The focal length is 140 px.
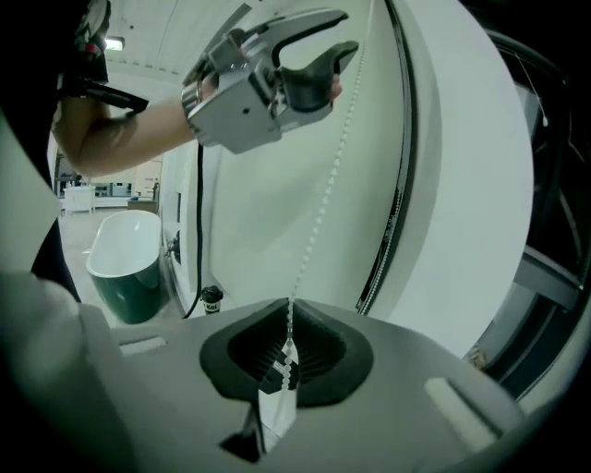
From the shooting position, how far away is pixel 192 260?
60.7 centimetres

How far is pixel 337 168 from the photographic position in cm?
25.2

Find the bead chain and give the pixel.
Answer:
[324,200]

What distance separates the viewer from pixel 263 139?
4.72 inches

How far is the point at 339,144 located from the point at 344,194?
10.4 centimetres

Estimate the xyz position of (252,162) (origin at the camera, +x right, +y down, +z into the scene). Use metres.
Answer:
(-0.131, -0.218, 0.390)

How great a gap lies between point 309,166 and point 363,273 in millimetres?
244

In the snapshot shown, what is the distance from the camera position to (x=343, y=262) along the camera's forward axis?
26.2cm

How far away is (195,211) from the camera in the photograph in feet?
1.818

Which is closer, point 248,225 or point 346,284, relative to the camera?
point 346,284

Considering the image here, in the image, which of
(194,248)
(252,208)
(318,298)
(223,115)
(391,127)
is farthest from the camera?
(194,248)

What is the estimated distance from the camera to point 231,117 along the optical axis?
8.8cm

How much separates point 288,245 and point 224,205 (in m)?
0.336

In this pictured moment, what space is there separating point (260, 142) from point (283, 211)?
0.212 meters

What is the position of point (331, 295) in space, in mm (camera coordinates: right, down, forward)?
(76, 133, 280)

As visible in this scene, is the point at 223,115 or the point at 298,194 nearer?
the point at 223,115

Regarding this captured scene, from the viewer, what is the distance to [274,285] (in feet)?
1.189

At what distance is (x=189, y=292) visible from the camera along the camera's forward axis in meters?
0.629
